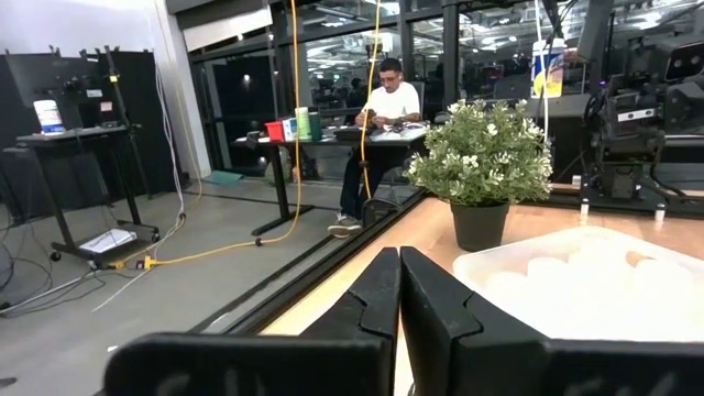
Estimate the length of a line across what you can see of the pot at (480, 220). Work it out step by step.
True span ≈ 6.8 cm
Edges: (455, 228), (503, 227)
Apparent span = √((503 − 455)² + (228 − 227)²) = 48 px
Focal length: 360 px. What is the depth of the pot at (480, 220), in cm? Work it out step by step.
Depth = focal length × true span ÷ apparent span = 360 × 6.8 ÷ 48 = 51.0 cm
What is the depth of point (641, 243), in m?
0.354
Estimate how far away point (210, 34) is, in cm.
400.2
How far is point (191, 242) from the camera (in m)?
2.793
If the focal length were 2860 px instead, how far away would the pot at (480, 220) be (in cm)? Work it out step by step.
Depth = focal length × true span ÷ apparent span = 2860 × 6.8 ÷ 48 = 405.2 cm
